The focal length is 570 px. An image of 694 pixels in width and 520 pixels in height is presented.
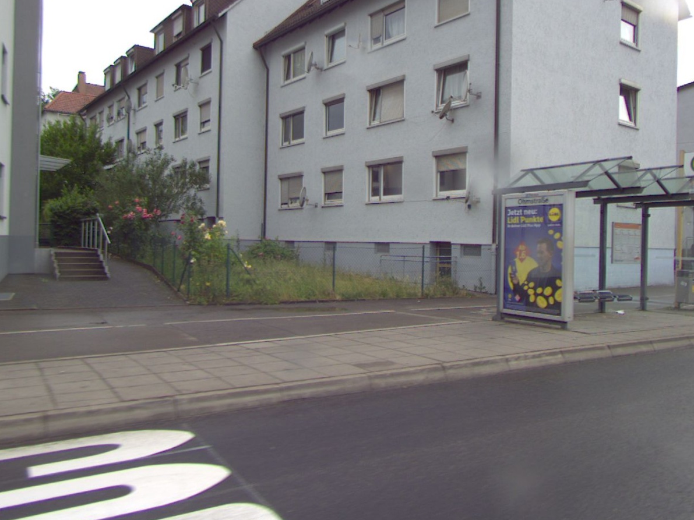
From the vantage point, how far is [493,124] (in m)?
16.2

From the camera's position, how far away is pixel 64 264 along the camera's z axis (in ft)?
49.7

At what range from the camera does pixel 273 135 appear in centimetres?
2532

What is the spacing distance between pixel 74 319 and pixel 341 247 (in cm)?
1289

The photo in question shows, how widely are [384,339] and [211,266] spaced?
20.7ft

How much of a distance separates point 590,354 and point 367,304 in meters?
5.51

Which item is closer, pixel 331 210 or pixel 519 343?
pixel 519 343

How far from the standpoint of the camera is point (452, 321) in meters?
9.62

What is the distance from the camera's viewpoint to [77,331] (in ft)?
27.3

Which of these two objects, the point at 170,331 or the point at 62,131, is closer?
the point at 170,331

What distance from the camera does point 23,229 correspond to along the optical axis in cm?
1538

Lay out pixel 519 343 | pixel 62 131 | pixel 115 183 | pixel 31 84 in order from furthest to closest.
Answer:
pixel 62 131
pixel 115 183
pixel 31 84
pixel 519 343

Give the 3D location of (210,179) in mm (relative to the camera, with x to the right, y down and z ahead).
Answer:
(-6254, -3568, 25793)

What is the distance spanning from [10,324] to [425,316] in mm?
6927

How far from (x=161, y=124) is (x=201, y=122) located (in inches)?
176

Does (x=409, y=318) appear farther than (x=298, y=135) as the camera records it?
No

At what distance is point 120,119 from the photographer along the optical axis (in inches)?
1427

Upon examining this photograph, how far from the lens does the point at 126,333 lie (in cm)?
810

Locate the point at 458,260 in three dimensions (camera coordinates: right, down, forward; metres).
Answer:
(3.28, 0.01, 17.31)

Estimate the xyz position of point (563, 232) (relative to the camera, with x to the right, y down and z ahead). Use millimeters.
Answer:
(3407, -433, 9307)

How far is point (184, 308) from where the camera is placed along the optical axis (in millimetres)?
11027

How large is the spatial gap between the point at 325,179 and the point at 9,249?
11559 millimetres

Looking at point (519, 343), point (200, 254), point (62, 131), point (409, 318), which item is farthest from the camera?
point (62, 131)
